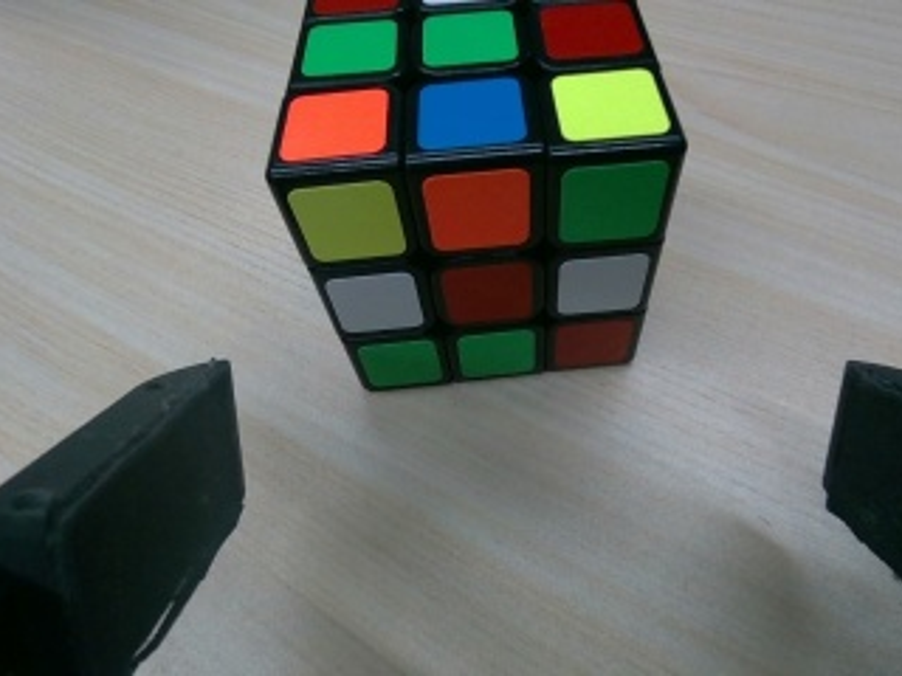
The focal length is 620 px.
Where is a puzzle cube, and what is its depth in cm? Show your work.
Location: (477, 153)
Endpoints: (274, 194), (672, 194)
Span in pixels = 672 - 274 = 398 px
Real span ≈ 5.5 cm
Distance from the camera = focal length * real span / span in pixels = 620 * 5.5 / 398 = 8.6 cm
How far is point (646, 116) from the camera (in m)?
0.086
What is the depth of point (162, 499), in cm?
6.6
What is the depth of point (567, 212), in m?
0.092
